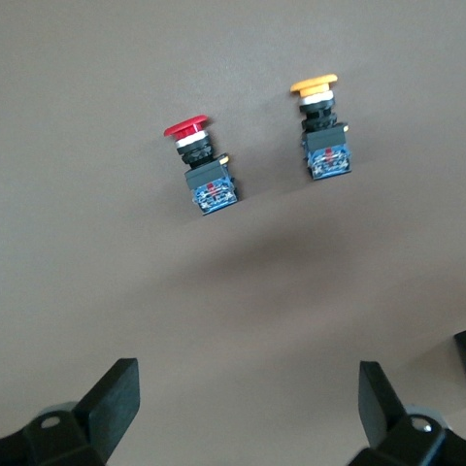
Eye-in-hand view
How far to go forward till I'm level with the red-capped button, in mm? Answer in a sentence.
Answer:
Counting only the direction the gripper points, the red-capped button is ahead of the jaw tips by 154 mm.
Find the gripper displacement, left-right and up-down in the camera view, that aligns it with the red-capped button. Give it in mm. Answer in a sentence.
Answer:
The alignment correction needed for the red-capped button in the tool frame is 58 mm to the left and 129 mm up.
